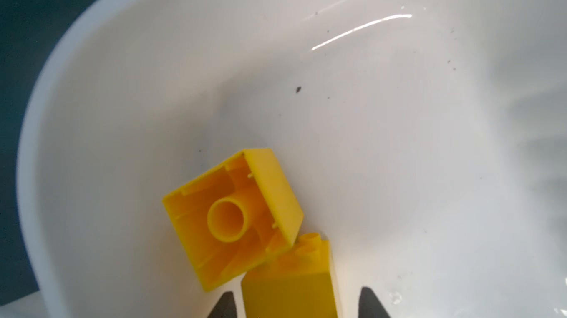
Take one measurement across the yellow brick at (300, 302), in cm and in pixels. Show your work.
True span ~ 2.8 cm
Endpoints: (246, 310), (335, 298)
Span in the image = sqrt((335 - 246)**2 + (310 - 298)**2) = 90 px
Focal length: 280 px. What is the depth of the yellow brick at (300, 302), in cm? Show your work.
Distance from the camera = focal length * true span / span in the image = 280 * 2.8 / 90 = 8.7 cm
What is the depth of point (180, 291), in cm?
10.9
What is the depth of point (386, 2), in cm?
11.3
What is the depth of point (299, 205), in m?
0.122
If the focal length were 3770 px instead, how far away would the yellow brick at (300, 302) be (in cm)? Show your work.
Distance from the camera = focal length * true span / span in the image = 3770 * 2.8 / 90 = 117.3 cm
